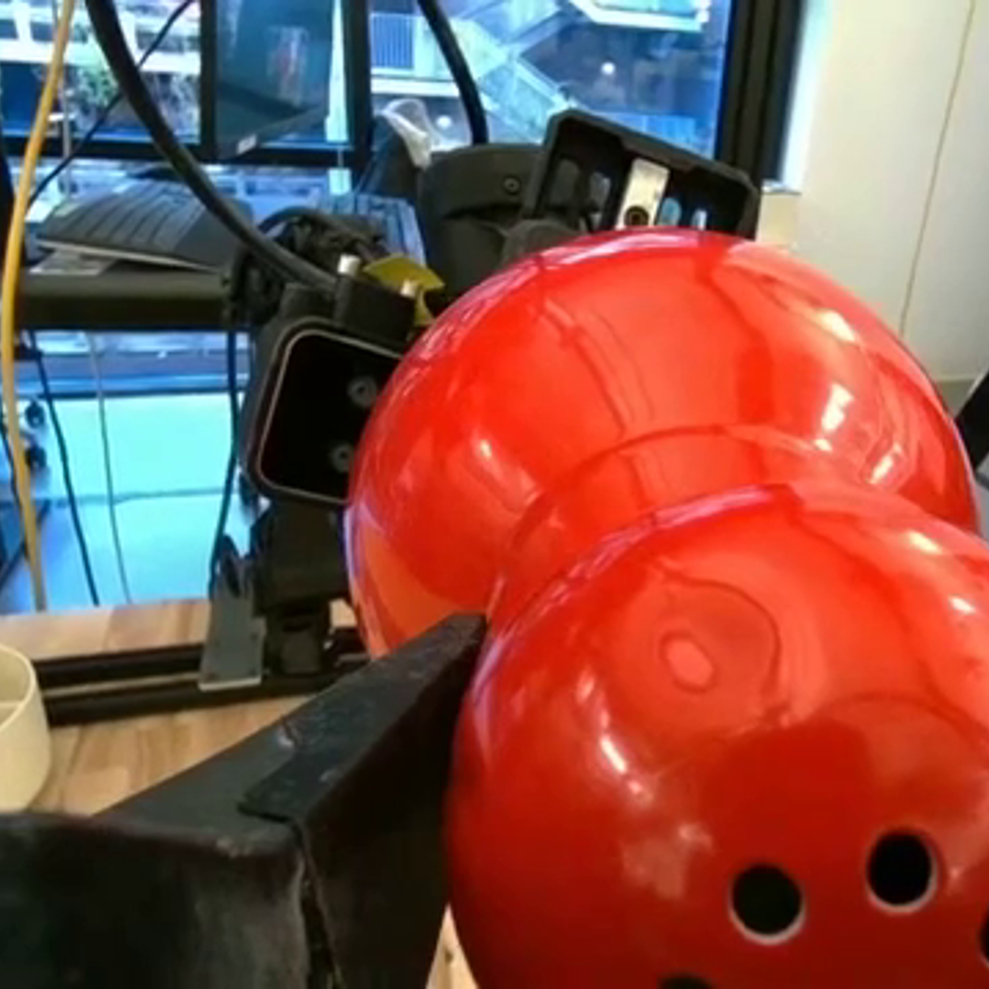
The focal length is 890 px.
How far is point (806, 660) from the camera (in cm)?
6.8
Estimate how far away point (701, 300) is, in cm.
12.7
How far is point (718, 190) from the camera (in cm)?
22.7
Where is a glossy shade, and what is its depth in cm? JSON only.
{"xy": [657, 342], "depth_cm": 12.3}
